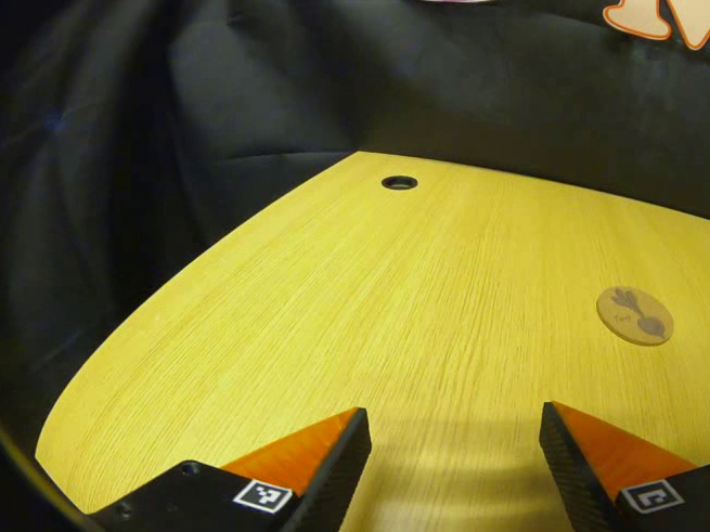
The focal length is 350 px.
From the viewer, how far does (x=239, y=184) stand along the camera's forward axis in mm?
628

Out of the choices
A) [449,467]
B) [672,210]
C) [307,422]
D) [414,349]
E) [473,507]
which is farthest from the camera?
[672,210]

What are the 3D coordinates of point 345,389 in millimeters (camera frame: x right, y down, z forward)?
(-10, 86, 206)

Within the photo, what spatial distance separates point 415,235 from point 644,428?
0.955 feet

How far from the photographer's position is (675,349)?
0.621 ft

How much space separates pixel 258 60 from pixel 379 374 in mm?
596

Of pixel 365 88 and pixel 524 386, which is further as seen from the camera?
pixel 365 88

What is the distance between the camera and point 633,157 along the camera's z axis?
1.310ft

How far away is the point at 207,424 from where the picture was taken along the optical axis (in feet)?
0.618

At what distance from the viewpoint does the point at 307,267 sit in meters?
0.321

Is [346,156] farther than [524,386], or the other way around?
[346,156]

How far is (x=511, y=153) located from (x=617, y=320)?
0.380 m

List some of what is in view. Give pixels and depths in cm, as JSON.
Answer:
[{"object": "coaster", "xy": [635, 315], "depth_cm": 22.5}]

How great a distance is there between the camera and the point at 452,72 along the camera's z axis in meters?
0.449

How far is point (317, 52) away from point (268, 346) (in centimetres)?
53.8

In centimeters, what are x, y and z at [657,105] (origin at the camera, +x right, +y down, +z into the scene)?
(43.5, -29.7, 32.6)

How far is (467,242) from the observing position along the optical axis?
0.341 m

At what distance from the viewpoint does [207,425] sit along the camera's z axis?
0.615ft
